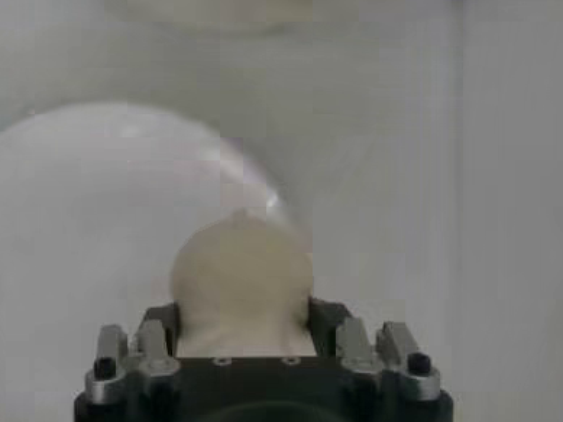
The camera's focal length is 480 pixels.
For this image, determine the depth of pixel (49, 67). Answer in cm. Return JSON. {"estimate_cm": 36.1}
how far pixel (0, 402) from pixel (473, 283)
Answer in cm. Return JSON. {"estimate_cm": 46.6}
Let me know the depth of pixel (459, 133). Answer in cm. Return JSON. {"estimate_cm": 54.6}
